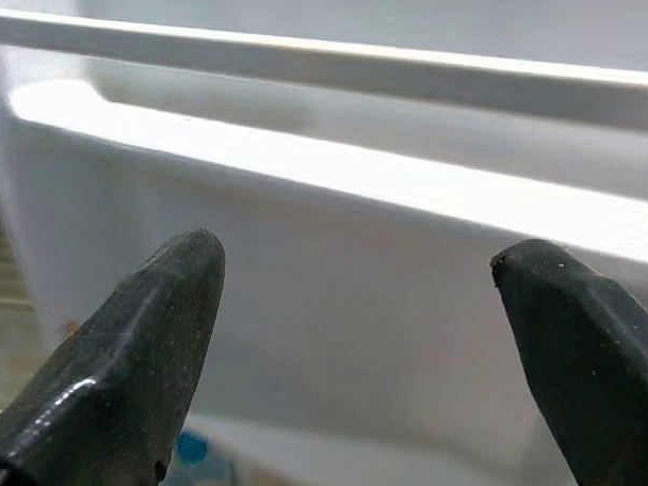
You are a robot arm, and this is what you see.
Measured in 3D, the distance from pixel column 390, row 52 to pixel column 71, row 387 is 12.0 cm.
Between pixel column 71, row 387 and pixel column 206, row 282, the one that comes first in depth is pixel column 71, row 387.
The depth of pixel column 171, row 257 is 8.1 cm.
